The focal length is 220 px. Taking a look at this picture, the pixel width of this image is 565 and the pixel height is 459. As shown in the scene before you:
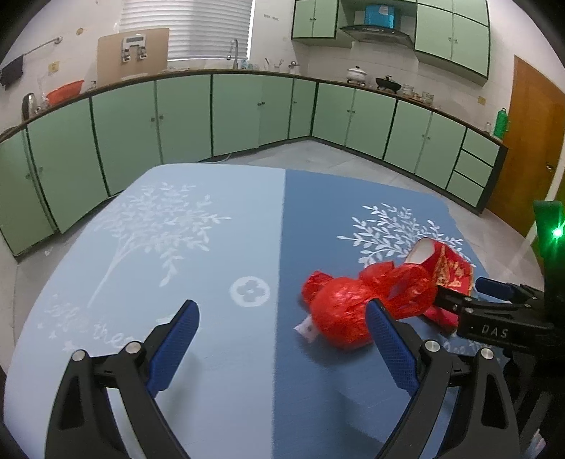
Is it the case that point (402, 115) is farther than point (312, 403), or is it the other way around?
point (402, 115)

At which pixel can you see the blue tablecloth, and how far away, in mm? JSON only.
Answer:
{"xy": [210, 354], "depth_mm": 130}

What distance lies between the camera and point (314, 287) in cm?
16.3

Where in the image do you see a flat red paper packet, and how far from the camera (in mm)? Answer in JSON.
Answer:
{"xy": [449, 269], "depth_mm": 169}

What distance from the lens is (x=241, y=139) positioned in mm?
1761

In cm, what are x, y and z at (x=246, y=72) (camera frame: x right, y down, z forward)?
(-28.7, -125.6, 141.9)

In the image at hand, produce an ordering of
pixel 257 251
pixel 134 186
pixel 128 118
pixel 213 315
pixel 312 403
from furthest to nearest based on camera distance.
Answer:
pixel 128 118
pixel 134 186
pixel 257 251
pixel 213 315
pixel 312 403

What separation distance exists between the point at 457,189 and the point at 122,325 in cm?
234.7

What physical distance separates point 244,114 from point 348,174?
0.993 metres

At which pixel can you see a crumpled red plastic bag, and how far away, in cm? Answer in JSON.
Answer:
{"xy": [339, 314], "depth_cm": 12.6}

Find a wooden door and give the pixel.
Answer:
(534, 144)

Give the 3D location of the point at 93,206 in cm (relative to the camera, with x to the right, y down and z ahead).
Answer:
(-121.8, -16.4, 103.4)

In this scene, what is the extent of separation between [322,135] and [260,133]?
860 millimetres

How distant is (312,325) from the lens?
15.6 cm

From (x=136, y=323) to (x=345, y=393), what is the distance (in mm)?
164

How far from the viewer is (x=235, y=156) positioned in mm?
1819

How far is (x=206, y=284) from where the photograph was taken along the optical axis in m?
0.177

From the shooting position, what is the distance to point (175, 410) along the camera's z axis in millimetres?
92

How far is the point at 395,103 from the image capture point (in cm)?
165.4

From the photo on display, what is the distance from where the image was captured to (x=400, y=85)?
166.3cm

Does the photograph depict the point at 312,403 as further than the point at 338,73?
No
